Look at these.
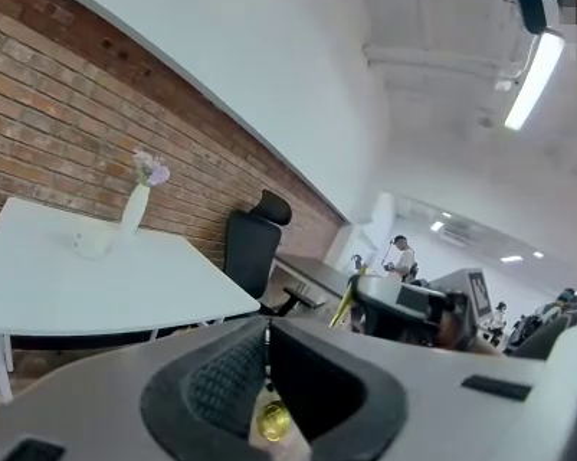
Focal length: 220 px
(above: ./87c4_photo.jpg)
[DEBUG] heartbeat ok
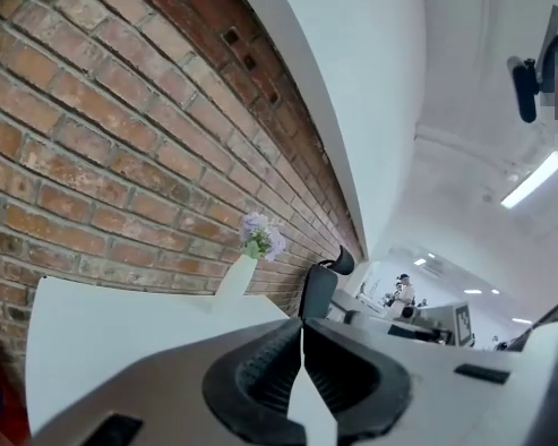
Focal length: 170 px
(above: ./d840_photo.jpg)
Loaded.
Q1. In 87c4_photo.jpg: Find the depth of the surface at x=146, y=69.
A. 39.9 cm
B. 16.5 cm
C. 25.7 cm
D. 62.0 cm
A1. D

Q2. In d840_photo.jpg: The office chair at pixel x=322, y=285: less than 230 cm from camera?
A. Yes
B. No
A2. A

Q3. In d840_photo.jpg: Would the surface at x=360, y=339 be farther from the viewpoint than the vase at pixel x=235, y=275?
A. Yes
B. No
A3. B

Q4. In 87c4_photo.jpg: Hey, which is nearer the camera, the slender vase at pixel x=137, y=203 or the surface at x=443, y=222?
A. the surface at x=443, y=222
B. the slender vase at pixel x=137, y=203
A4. B

